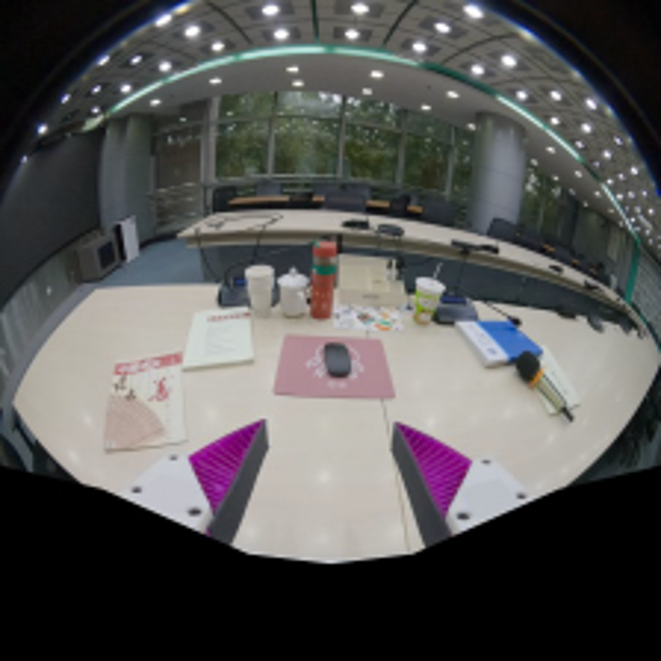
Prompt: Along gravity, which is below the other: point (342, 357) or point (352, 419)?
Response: Point (352, 419)

